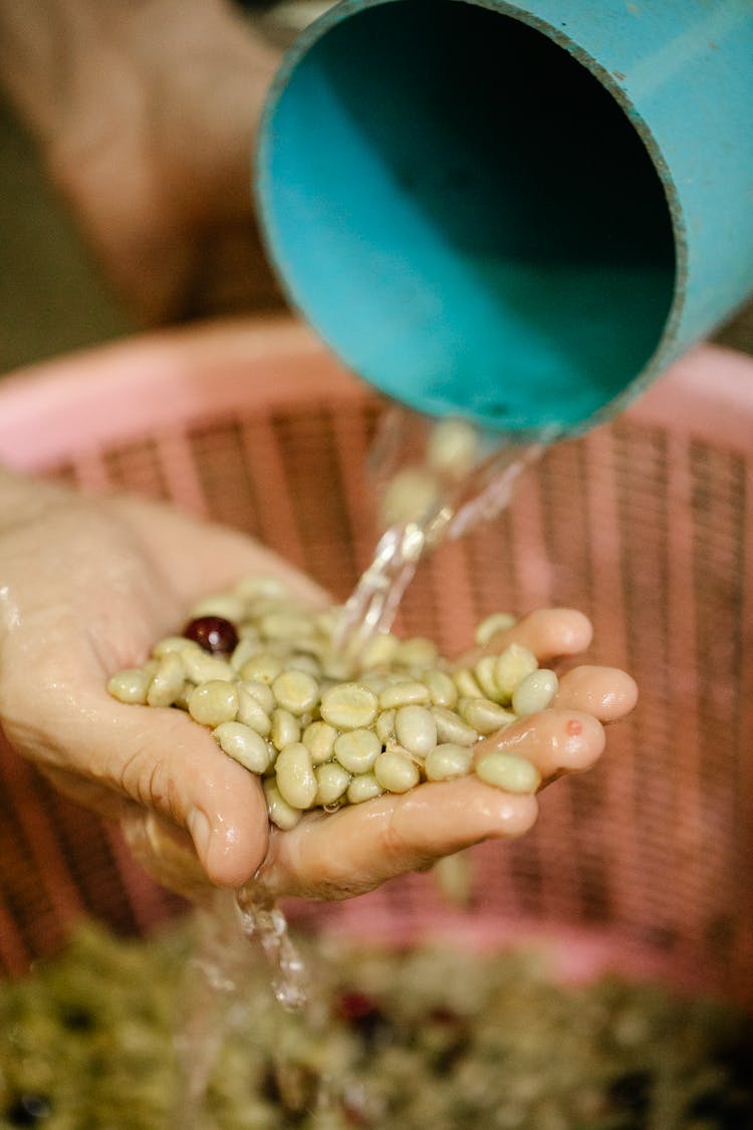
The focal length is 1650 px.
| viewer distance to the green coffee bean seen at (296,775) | 0.28 metres |
